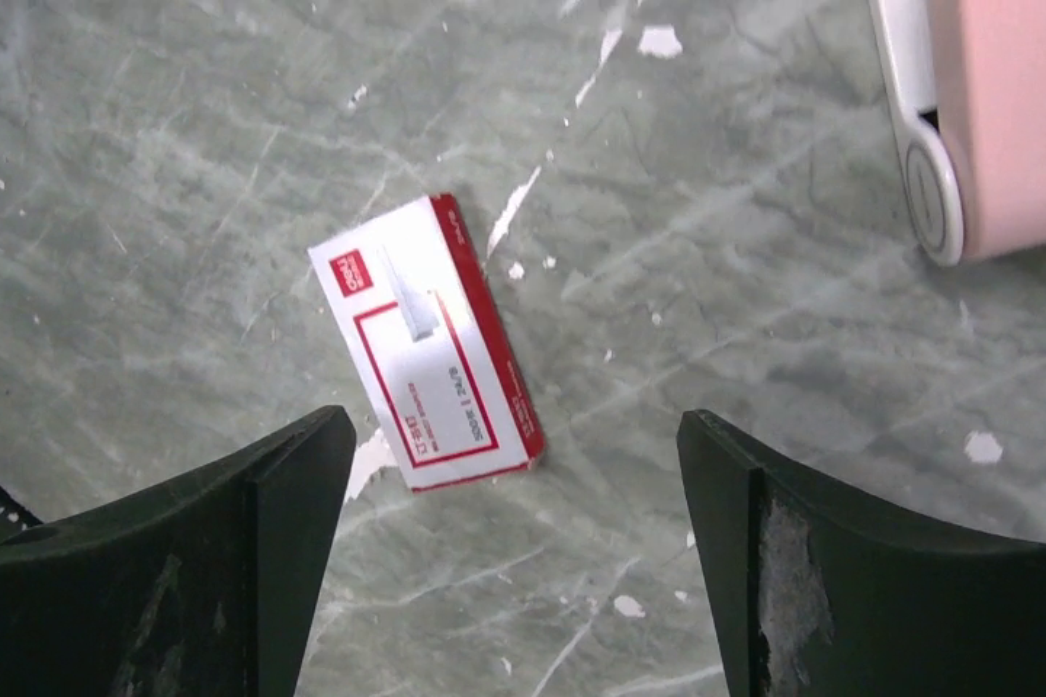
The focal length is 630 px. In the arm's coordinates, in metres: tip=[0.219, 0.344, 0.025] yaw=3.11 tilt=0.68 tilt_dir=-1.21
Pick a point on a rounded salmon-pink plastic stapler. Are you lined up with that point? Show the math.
Rounded salmon-pink plastic stapler: at (1029, 116)
Spot straight below the gripper: (523, 413)
Offset right in the image ≈ 0.086 m
Offset up in the image ≈ 0.064 m
Image right, in the arm's axes = (cos(yaw), sin(yaw)) = (cos(3.11), sin(3.11)) = (-1.000, 0.032)
Image up, in the arm's axes = (-sin(yaw), cos(yaw)) = (-0.032, -1.000)
Move = offset right * image right + offset up * image up = 0.086 * (-1.000, 0.032) + 0.064 * (-0.032, -1.000) = (-0.088, -0.061) m
Goal = tip + move = (0.219, 0.344) + (-0.088, -0.061) = (0.131, 0.283) m
Distance to move = sqrt((-0.088)^2 + (-0.061)^2) = 0.107 m
Lined up (within 0.02 m)? 0.107 >= 0.02, so no
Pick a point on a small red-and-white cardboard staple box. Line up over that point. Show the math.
Small red-and-white cardboard staple box: at (433, 349)
Spot straight below the gripper: (523, 413)
Offset right in the image ≈ -0.022 m
Offset up in the image ≈ 0.015 m
Image right, in the arm's axes = (cos(yaw), sin(yaw)) = (cos(3.11), sin(3.11)) = (-1.000, 0.032)
Image up, in the arm's axes = (-sin(yaw), cos(yaw)) = (-0.032, -1.000)
Move = offset right * image right + offset up * image up = -0.022 * (-1.000, 0.032) + 0.015 * (-0.032, -1.000) = (0.022, -0.016) m
Goal = tip + move = (0.219, 0.344) + (0.022, -0.016) = (0.241, 0.328) m
Distance to move = sqrt(0.022^2 + (-0.016)^2) = 0.027 m
Lined up before moving (within 0.02 m)? 0.027 >= 0.02, so no
